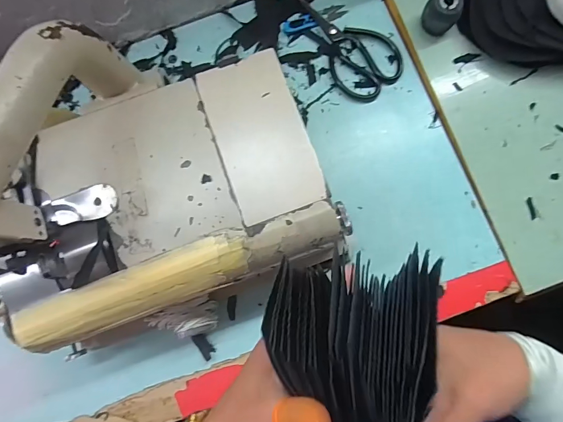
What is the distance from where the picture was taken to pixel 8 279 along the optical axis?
0.376 meters

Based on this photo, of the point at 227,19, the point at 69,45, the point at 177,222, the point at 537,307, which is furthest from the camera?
the point at 537,307

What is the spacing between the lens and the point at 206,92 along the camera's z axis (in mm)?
388

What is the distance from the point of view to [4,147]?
0.268m

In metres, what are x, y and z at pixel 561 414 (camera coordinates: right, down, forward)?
(0.182, 0.133, 0.234)

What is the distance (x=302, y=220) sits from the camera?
36.2 centimetres

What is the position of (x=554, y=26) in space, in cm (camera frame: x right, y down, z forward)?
(35.6, -24.0, 45.6)

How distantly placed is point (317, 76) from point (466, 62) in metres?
0.213

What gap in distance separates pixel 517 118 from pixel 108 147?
52.7 cm

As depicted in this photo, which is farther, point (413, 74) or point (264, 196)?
point (413, 74)

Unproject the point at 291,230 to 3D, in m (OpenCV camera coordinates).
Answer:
(0.011, 0.019, 0.362)

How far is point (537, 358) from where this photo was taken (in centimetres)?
23.4

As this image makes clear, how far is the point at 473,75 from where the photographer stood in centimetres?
50.5

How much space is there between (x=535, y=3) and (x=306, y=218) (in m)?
0.425

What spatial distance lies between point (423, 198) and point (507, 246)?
12.5cm

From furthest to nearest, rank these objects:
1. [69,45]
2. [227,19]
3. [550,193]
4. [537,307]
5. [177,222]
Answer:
[537,307], [227,19], [550,193], [177,222], [69,45]

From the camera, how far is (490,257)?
1.569ft

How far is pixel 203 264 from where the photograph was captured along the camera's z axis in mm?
362

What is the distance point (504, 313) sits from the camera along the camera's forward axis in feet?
3.603

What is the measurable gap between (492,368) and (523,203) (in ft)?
1.117

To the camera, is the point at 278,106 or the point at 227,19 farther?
the point at 227,19

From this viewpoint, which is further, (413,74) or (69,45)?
(413,74)

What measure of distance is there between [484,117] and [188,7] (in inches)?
18.20
